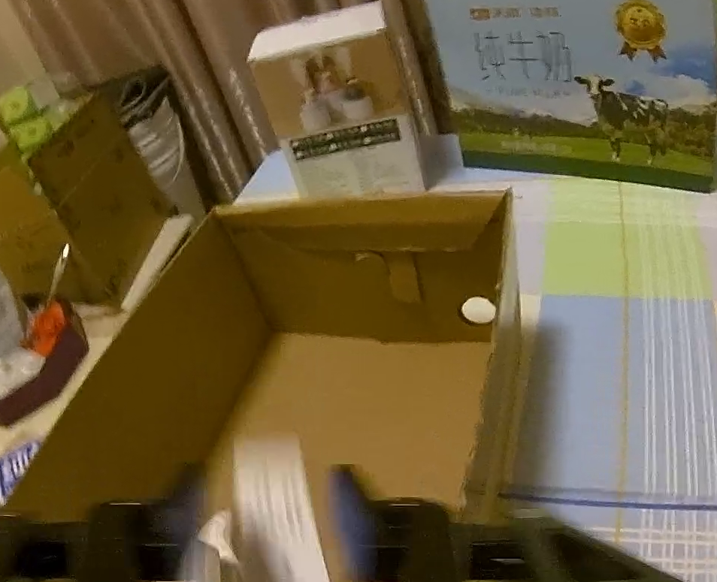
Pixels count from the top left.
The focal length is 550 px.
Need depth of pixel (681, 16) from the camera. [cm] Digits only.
38.0
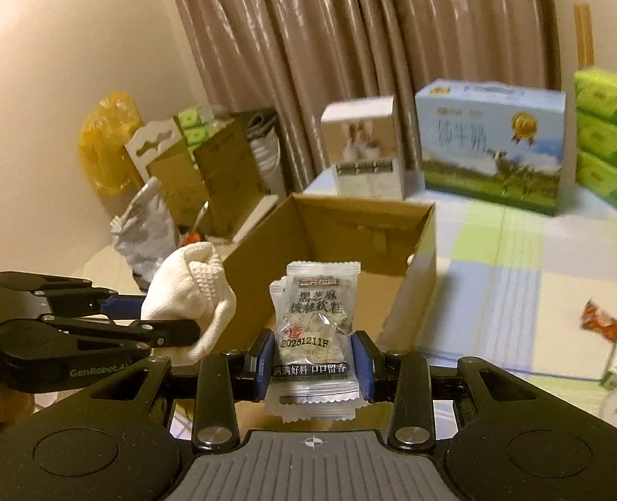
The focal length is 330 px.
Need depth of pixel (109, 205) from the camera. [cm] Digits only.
149.6
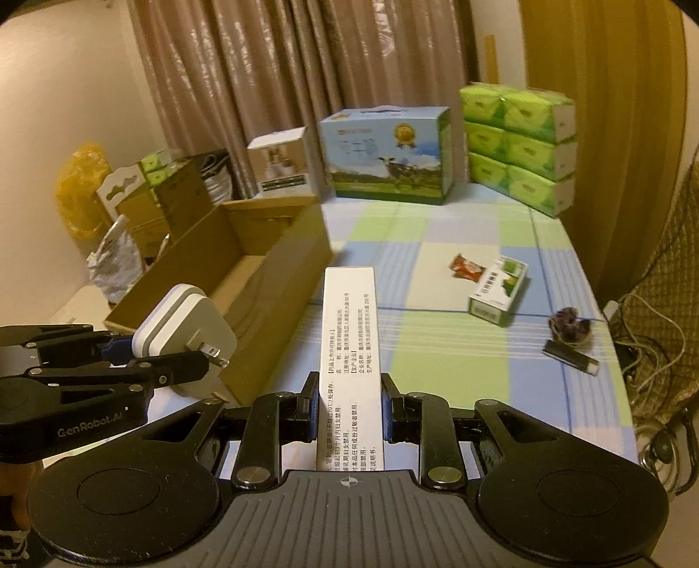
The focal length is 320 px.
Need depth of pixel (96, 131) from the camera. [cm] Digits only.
125.8
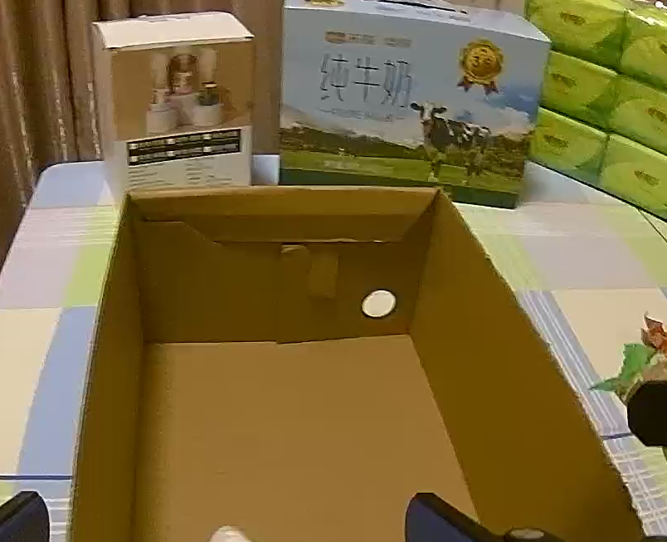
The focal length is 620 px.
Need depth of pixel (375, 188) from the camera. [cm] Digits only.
41.0
